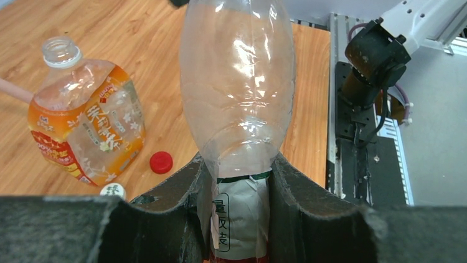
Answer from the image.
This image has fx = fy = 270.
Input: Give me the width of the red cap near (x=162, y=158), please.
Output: Maybe 0.032 m.
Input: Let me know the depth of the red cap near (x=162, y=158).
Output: 0.384 m.
